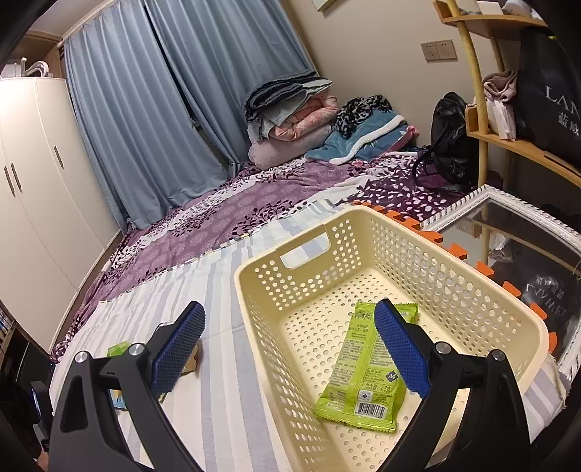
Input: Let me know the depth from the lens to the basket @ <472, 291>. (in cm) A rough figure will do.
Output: 14 cm.
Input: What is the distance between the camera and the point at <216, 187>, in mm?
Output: 1489 mm.
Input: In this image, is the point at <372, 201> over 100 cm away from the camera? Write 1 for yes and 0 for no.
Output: 0
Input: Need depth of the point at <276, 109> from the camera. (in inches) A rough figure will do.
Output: 44 in.
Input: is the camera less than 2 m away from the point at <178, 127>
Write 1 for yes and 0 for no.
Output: 1
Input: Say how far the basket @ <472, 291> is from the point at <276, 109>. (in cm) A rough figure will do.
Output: 128 cm.
